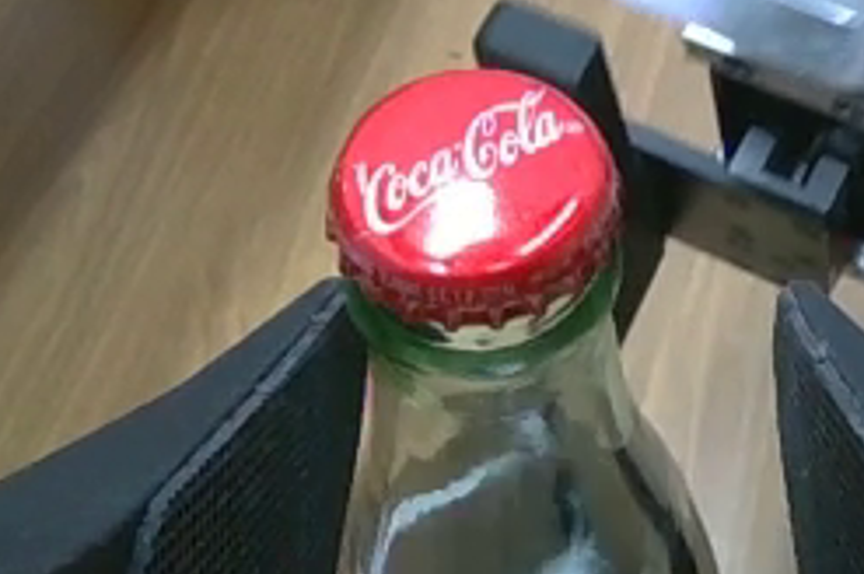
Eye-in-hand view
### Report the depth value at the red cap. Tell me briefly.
Looks like 0.131 metres.

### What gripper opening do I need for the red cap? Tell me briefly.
Just about 0.028 metres.

